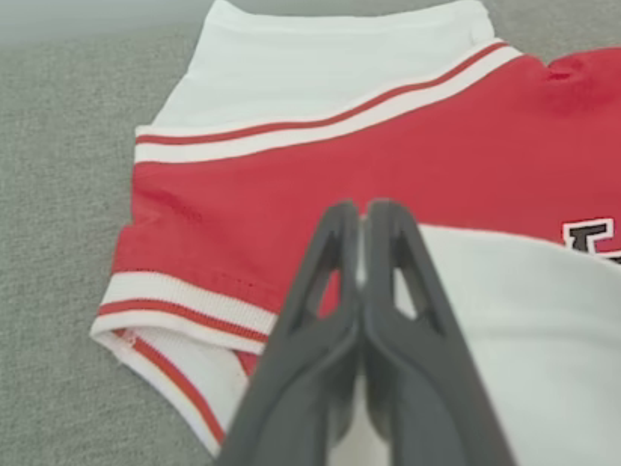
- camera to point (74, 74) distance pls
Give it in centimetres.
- 30.6 centimetres.
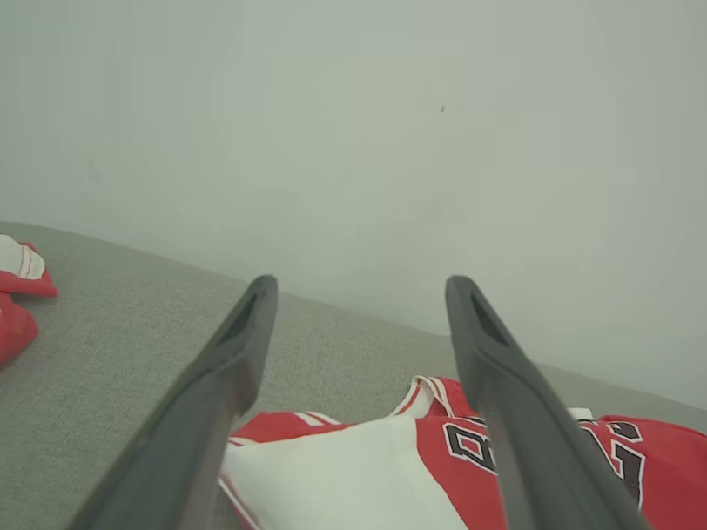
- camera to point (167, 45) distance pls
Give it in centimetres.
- 48.4 centimetres.
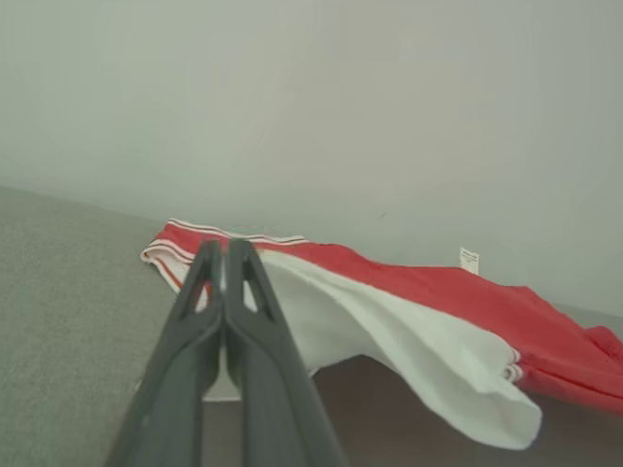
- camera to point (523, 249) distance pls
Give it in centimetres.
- 72.1 centimetres.
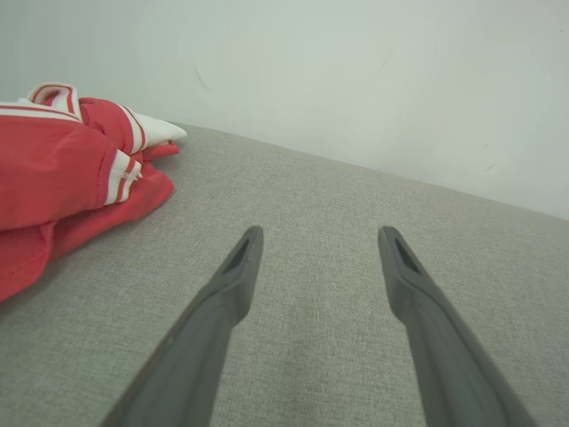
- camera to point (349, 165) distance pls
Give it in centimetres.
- 39.5 centimetres.
